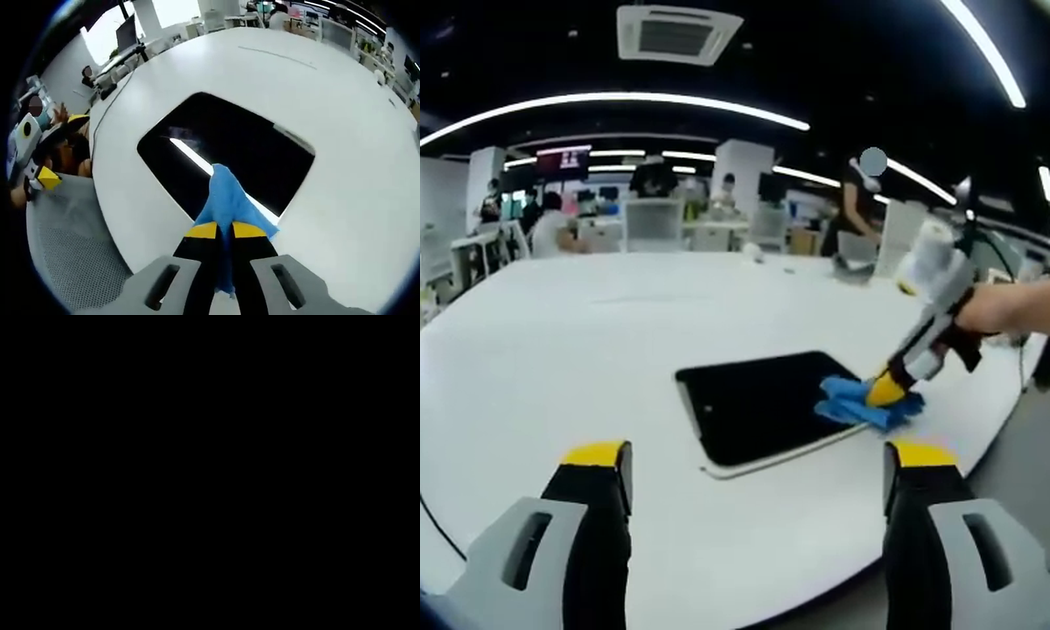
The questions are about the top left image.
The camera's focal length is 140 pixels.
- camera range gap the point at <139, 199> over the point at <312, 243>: 59 mm
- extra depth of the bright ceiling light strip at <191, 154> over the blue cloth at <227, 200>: 57 mm
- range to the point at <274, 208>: 124 mm
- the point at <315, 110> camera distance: 181 mm
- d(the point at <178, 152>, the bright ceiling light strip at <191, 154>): 19 mm
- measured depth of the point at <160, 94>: 277 mm
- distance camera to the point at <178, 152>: 178 mm
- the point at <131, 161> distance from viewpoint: 195 mm
